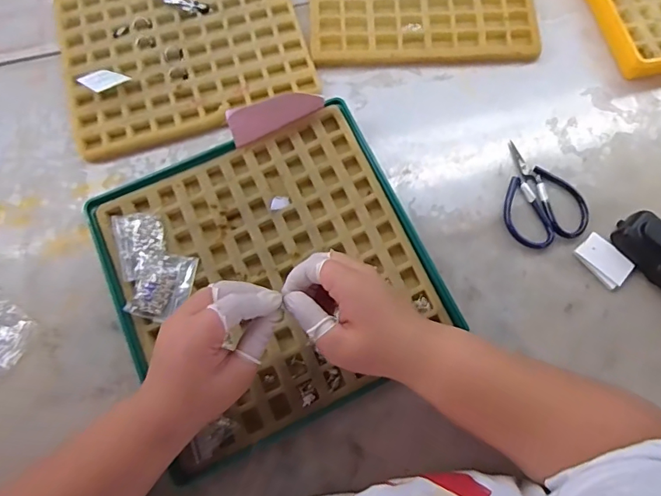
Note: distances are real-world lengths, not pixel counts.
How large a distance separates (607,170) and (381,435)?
35.6 cm

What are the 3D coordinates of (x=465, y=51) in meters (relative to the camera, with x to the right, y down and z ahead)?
(0.154, -0.223, 0.513)

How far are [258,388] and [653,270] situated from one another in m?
0.384

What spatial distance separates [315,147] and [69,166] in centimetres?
25.9

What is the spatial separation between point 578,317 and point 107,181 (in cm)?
49.1

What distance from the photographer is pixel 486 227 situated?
18.21 inches

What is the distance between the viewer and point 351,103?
51.1cm

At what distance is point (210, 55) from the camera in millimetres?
525

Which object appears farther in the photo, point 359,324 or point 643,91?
point 643,91

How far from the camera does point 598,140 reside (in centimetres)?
48.2

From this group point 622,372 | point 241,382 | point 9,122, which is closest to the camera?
point 241,382

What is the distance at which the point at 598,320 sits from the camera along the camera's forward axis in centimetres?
42.9

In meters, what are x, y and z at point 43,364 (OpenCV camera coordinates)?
(-0.260, 0.106, 0.454)

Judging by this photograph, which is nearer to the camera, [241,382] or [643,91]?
[241,382]

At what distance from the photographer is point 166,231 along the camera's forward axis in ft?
1.499

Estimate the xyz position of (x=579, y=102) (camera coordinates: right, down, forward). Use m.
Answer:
(0.278, -0.163, 0.496)

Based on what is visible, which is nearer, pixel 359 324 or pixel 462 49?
pixel 359 324

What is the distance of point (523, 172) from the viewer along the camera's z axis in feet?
1.549

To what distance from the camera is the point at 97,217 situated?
0.461 m

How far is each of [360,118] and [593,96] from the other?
26.4 centimetres

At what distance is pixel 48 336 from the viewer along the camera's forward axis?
0.462 meters

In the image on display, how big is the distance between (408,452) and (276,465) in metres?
0.115

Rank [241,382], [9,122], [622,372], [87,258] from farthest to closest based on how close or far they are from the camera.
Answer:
1. [9,122]
2. [87,258]
3. [622,372]
4. [241,382]
